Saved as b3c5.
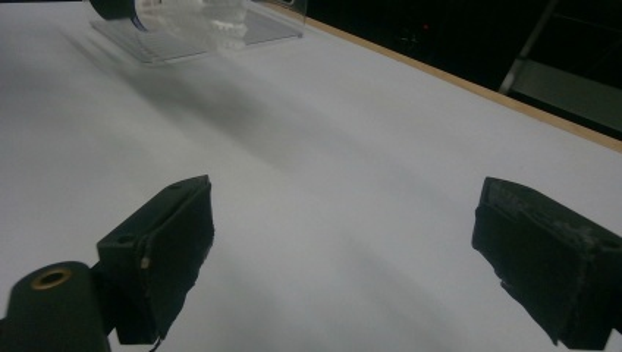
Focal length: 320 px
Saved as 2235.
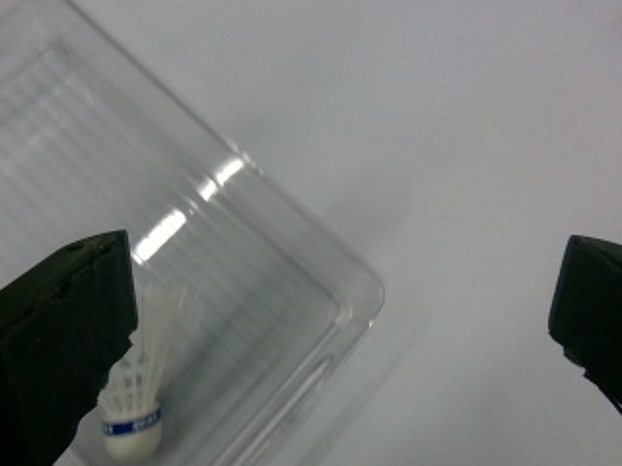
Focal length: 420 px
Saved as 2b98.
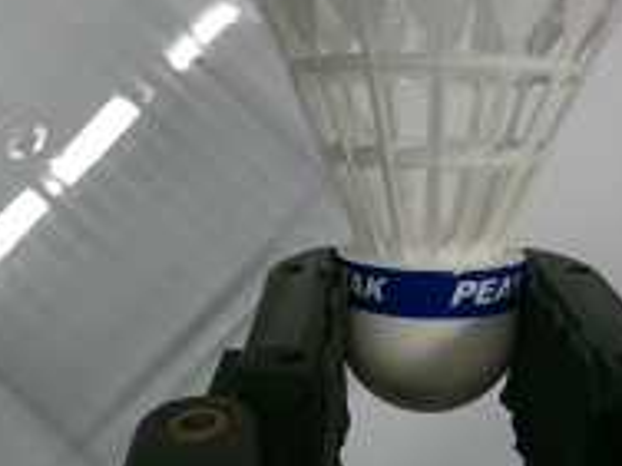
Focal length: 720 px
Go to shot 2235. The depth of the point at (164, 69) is 26.3 cm.
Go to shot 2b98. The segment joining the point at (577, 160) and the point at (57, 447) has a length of 24.1 cm.
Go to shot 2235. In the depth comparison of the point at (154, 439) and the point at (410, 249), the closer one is the point at (154, 439).
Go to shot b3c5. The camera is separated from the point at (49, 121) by 25.0 cm.
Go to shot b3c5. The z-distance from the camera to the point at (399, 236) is 20.6 cm.
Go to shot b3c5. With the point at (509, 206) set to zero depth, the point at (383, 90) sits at 29.5 cm.
